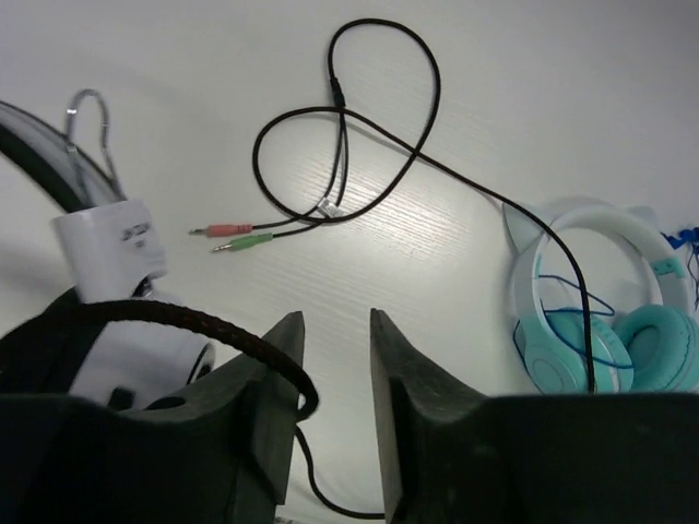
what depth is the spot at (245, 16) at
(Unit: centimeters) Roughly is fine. 36 cm
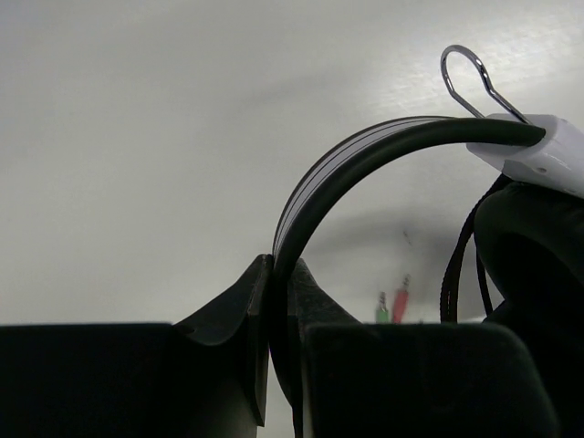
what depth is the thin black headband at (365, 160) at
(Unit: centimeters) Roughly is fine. 11 cm
